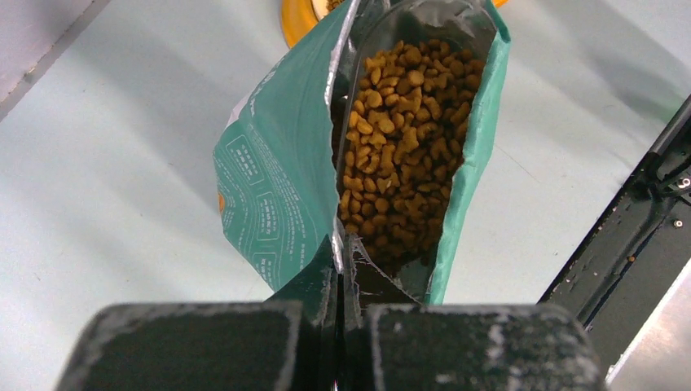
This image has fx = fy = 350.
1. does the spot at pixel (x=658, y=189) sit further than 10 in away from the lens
yep
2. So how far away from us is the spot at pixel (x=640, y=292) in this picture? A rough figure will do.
18 in
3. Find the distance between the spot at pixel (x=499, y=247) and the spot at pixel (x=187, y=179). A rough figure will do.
17 in
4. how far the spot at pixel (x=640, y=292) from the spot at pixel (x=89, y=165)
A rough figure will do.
29 in
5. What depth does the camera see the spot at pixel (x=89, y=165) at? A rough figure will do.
18 in
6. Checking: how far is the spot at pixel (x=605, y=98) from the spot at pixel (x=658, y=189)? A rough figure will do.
6 in
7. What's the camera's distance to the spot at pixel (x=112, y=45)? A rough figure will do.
19 in
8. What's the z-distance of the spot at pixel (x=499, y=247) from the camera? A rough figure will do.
18 in
